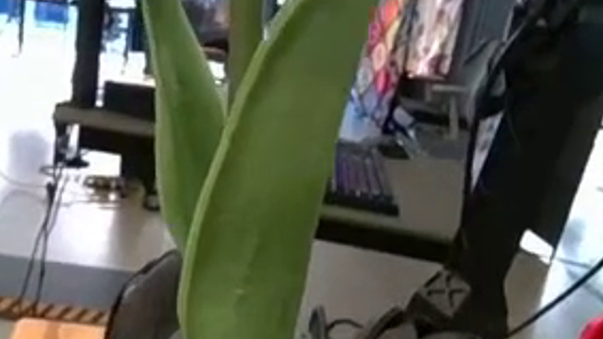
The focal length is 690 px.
From the camera's viewpoint, the closer of the spot at pixel <331, 41> and the spot at pixel <337, 171> is the spot at pixel <331, 41>.
Of the spot at pixel <15, 88> and the spot at pixel <62, 291>, the one sitting further away is the spot at pixel <15, 88>.
The spot at pixel <557, 39> is at a depth of 53 centimeters.
The range from the camera to the spot at pixel <105, 261> is 290 centimeters.
Along the camera's viewing axis, the spot at pixel <3, 327> is 220 centimeters out.
The distance from the spot at pixel <557, 39> to the spot at pixel <3, 327> is 215 centimeters.
